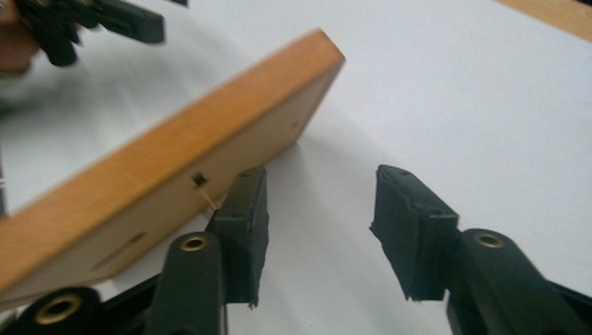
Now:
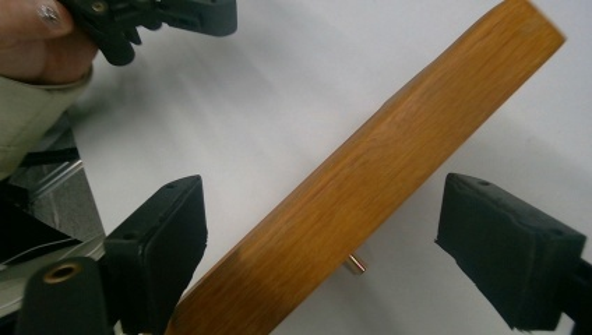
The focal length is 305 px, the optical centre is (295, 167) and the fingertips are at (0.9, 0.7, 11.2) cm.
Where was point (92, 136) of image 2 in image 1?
[17, 130]
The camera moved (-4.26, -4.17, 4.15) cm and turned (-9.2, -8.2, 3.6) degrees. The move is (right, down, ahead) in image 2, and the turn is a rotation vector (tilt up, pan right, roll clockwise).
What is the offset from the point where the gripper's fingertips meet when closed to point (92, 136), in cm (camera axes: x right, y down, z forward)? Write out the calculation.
Match in image 1: (17, 130)
Lens distortion: small
Corrected for the turn = (17, 130) rotated by (9.2, 8.2, -3.6) degrees = (79, 101)
Shift in y = 101 − 136 = -35 px
Pixels from centre = 101 − 167 = -66 px
Depth = (focal length × move down − pixels from centre × move ahead) ÷ shift = (305 × (-4.17) − (-66) × 4.15) ÷ (-35) = (-1271.85 − (-273.9)) ÷ (-35) = -997.95 ÷ (-35) = 28.5 cm
Right of the camera ≈ -19.2 cm
Down from the camera ≈ -2.9 cm
Offset = (right, down, depth) − fingertips = (-19.2, -2.9, 28.5) − (0.9, 0.7, 11.2) = (-20.1, -3.6, 17.3) cm
Between the fingers? no
